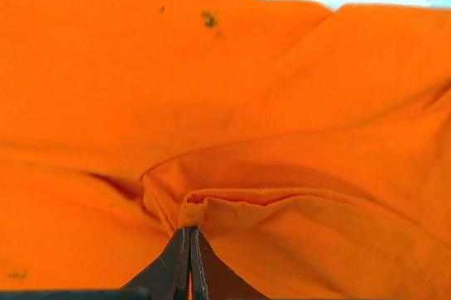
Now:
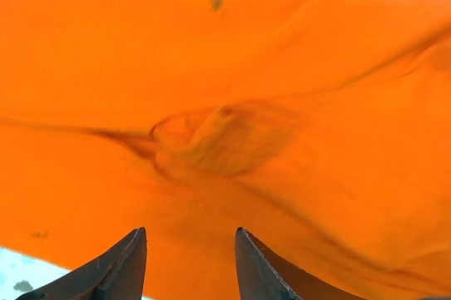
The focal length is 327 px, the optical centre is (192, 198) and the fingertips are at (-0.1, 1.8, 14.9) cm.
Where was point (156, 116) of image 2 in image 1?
[146, 162]
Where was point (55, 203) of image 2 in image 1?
[32, 243]
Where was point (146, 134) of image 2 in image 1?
[134, 180]
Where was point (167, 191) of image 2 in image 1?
[157, 235]
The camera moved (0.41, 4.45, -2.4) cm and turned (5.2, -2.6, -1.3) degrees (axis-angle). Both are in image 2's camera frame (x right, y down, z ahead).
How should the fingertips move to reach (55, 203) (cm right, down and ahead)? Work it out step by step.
Match in image 1: (32, 243)
Lens distortion: small
Corrected for the turn = (32, 243) rotated by (-5.2, 2.6, 1.3) degrees = (46, 269)
Parallax in y = 269 - 203 = 66 px
Pixels from centre = 269 - 198 = 71 px
Depth = (focal length * move down - pixels from centre * move ahead) / parallax = (327 * 4.45 - 71 * (-2.4)) / 66 = (1455.15 - (-170.4)) / 66 = 1625.55 / 66 = 24.6 cm
Right of the camera: about -10.5 cm
Down from the camera: about 0.4 cm
From the fingertips = (right, down, depth) - fingertips = (-10.5, 0.4, 24.6) - (-0.1, 1.8, 14.9) = (-10.4, -1.4, 9.7) cm
Between the fingers? no
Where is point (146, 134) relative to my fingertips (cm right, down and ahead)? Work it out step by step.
Match in image 1: (134, 180)
Lens distortion: small
Corrected for the turn = (134, 180) rotated by (-5.2, 2.6, 1.3) degrees = (149, 209)
Parallax in y = 209 - 134 = 75 px
Pixels from centre = 209 - 198 = 11 px
Depth = (focal length * move down - pixels from centre * move ahead) / parallax = (327 * 4.45 - 11 * (-2.4)) / 75 = (1455.15 - (-26.4)) / 75 = 1481.55 / 75 = 19.8 cm
Right of the camera = (x - centre x) * depth / focal length = (146 - 192) * 19.8 / 327 = -2.8 cm
Down from the camera = (y - centre y) * depth / focal length = (134 - 198) * 19.8 / 327 = -3.9 cm
From the fingertips = (right, down, depth) - fingertips = (-2.8, -3.9, 19.8) - (-0.1, 1.8, 14.9) = (-2.7, -5.7, 4.9) cm
Between the fingers? no
